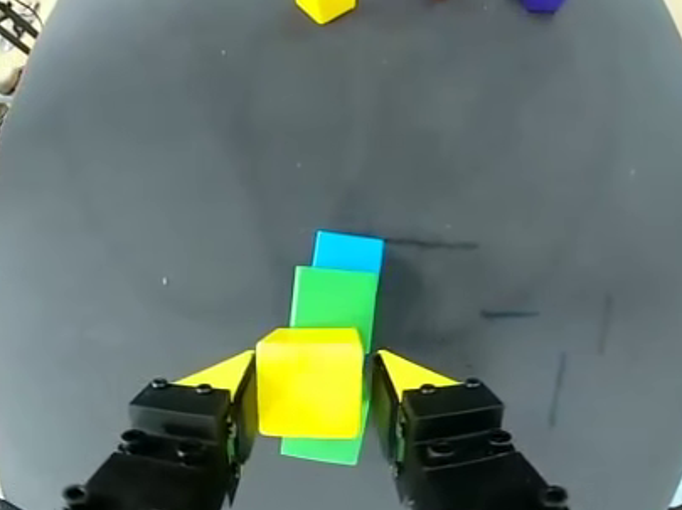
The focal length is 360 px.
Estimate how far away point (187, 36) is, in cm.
21.4
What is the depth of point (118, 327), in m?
0.189
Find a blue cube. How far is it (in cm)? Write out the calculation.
Pixel: (339, 251)
Edge pixels: (315, 248), (380, 255)
Apparent span = sqrt((380 - 315)^2 + (255 - 248)^2) = 65 px
Real span: about 2.9 cm
Distance from the camera = focal length * real span / apparent span = 360 * 2.9 / 65 = 16.1 cm
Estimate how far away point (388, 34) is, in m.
0.204
